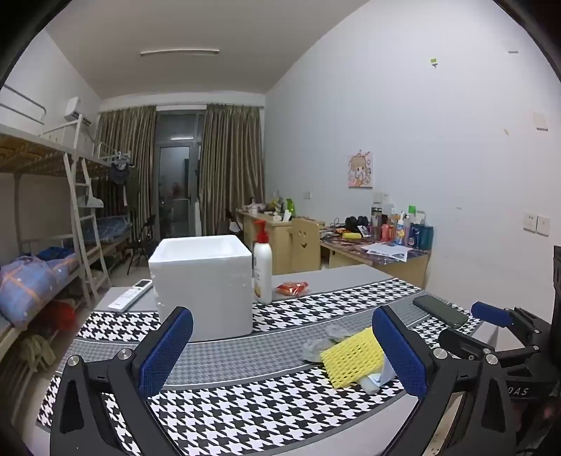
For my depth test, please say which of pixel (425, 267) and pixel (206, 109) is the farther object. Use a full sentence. In this photo, of pixel (425, 267) and pixel (206, 109), the more distant one is pixel (206, 109).
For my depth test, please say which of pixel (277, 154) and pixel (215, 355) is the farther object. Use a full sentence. In this photo, of pixel (277, 154) and pixel (215, 355), the more distant one is pixel (277, 154).
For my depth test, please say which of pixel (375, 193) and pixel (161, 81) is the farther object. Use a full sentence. In this photo, of pixel (375, 193) and pixel (161, 81), the more distant one is pixel (161, 81).
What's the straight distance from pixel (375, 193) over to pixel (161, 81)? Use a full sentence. The Euclidean distance from pixel (375, 193) to pixel (161, 81) measures 12.8 feet.
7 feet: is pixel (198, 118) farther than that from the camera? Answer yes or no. Yes.
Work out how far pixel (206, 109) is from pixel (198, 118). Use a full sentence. The segment joining pixel (206, 109) and pixel (198, 118) has a length of 0.8 feet.
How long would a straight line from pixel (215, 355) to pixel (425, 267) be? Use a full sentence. The real-world distance between pixel (215, 355) and pixel (425, 267) is approximately 4.3 feet.
